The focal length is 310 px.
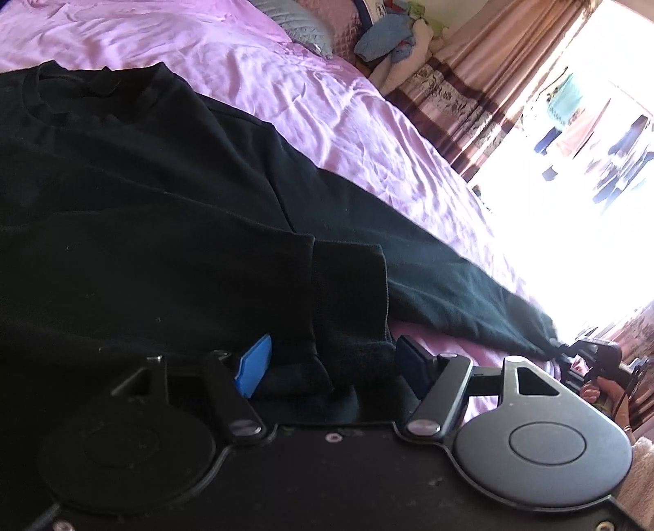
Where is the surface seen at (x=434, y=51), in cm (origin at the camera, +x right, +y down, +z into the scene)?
(63.6, -135.6, 150.4)

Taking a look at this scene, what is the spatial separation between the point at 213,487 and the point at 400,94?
6.473 feet

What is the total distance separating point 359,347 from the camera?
158mm

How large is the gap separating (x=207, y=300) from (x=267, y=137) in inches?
8.07

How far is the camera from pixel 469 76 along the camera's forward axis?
135.5 cm

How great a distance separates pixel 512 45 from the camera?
3.776ft

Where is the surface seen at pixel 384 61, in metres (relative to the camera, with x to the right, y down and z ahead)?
(0.325, -1.325, 1.632)

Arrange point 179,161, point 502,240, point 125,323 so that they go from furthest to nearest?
point 502,240, point 179,161, point 125,323

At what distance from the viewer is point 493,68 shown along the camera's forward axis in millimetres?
1247

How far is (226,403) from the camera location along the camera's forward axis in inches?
2.73

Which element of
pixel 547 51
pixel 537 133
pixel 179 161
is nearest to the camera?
pixel 179 161

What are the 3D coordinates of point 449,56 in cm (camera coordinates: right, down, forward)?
(69.1, -125.5, 141.6)

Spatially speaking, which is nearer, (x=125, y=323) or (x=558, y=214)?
(x=125, y=323)

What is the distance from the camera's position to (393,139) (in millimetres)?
705

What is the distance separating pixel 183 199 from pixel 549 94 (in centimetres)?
257.0

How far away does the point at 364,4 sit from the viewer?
4.498 ft

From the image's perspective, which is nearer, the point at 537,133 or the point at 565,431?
the point at 565,431

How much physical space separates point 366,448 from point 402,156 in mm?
646

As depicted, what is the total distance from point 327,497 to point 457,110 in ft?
5.813

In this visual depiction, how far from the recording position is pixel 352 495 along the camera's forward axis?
43 millimetres

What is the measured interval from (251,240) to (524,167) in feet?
8.639

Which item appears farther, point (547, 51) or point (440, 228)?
point (547, 51)

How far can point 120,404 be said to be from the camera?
0.189ft
